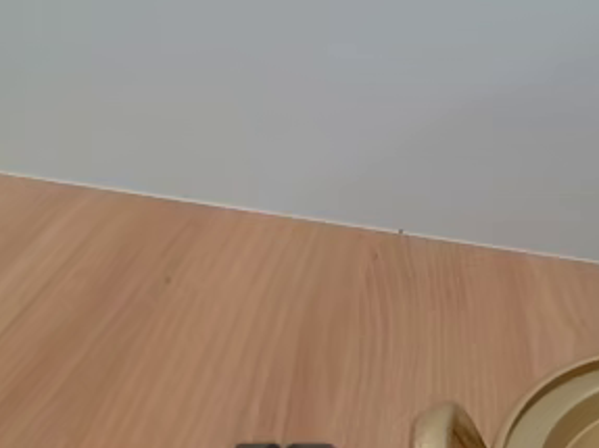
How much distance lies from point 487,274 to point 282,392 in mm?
164

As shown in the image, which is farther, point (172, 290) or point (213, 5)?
point (213, 5)

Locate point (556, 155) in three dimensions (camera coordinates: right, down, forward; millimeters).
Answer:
(149, -40, 464)

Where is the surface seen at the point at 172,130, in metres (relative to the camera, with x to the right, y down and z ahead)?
(-0.075, -0.056, 0.500)

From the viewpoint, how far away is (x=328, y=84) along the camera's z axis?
1.540 feet

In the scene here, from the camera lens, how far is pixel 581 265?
0.479m

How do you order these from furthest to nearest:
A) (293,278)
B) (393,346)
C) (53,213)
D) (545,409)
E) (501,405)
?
(53,213) > (293,278) > (393,346) > (501,405) > (545,409)

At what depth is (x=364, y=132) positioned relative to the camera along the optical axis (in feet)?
1.570

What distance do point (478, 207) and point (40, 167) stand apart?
0.275 m

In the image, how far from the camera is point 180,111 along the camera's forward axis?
49.4cm

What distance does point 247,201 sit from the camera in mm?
513

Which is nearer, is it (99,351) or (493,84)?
(99,351)

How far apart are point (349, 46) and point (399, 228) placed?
0.116 metres

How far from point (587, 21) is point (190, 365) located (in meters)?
0.272

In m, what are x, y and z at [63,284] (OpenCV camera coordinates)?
(-0.118, 0.031, 0.422)

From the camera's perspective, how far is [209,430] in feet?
1.084

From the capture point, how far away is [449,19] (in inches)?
17.33

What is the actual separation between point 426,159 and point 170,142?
0.155 m

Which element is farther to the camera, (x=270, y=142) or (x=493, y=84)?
(x=270, y=142)

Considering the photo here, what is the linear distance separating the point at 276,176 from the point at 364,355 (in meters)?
0.156

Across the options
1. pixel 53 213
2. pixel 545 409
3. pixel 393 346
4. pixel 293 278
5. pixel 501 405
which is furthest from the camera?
pixel 53 213

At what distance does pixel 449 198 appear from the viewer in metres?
0.489

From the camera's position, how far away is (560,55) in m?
0.438
